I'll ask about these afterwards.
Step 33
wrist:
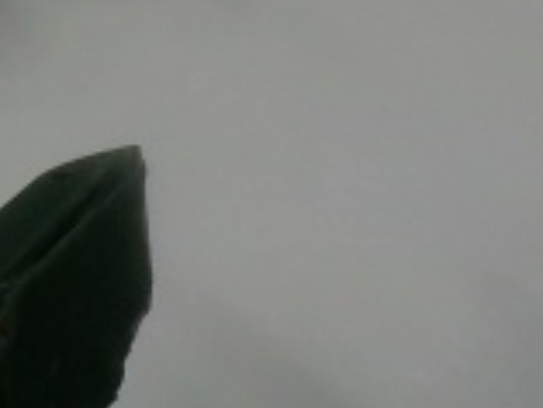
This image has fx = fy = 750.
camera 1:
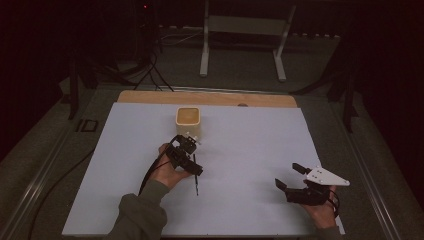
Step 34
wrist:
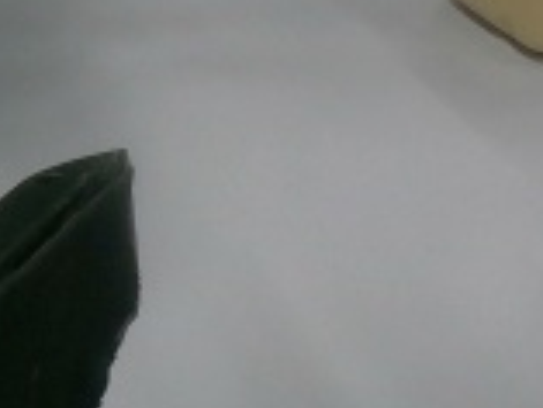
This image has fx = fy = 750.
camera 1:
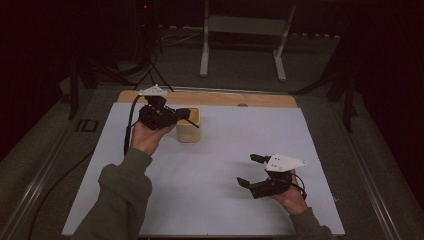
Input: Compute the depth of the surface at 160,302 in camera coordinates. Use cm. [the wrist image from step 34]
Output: The depth is 24.6 centimeters.
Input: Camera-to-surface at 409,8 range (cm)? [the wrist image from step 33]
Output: It's roughly 28.9 centimeters from the lens.
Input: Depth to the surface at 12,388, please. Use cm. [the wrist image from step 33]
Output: 7.0 centimeters.
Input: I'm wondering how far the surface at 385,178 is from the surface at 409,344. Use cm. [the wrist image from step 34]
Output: The distance is about 7.1 centimeters.
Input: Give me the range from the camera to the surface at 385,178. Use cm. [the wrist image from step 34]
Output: Approximately 27.3 centimeters.
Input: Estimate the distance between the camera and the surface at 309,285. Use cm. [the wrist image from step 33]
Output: Approximately 20.3 centimeters.
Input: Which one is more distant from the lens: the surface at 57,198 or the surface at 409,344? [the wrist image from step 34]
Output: That would be the surface at 409,344.
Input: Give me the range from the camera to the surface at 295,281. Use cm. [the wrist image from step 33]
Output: Somewhere near 20.4 centimeters.
